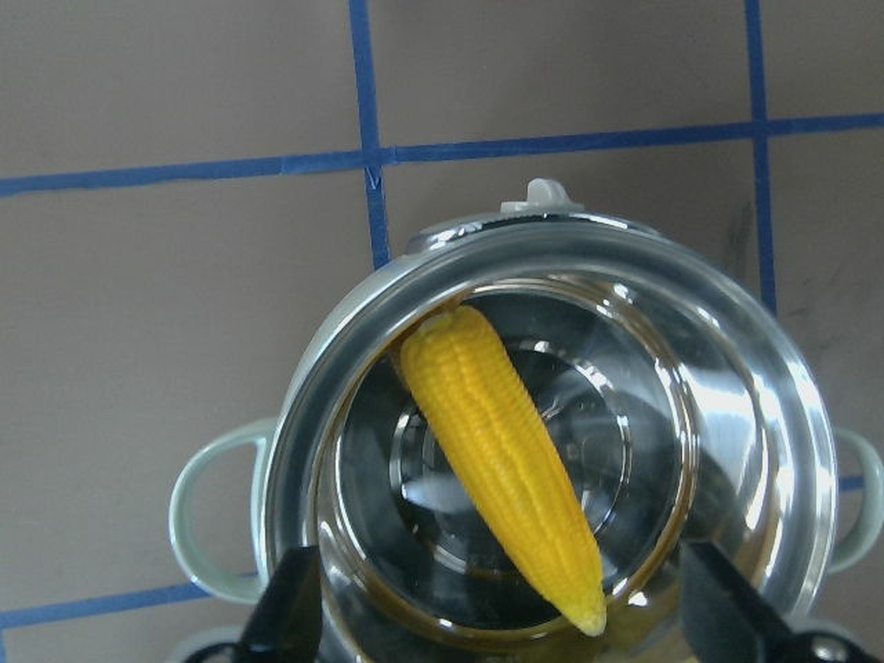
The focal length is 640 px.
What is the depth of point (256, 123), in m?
0.35
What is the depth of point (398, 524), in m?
0.33
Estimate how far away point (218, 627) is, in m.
0.37
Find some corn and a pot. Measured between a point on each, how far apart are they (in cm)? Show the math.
Corn: pixel (462, 379), depth ≈ 28.0 cm
Pot: pixel (673, 392), depth ≈ 32.4 cm
Gap across the image ≈ 10.8 cm
Depth gap = 32.4 - 28.0 = 4.4 cm
Total distance = √(gap across the image² + depth gap²) = √(10.8² + 4.4²) = 11.7 cm
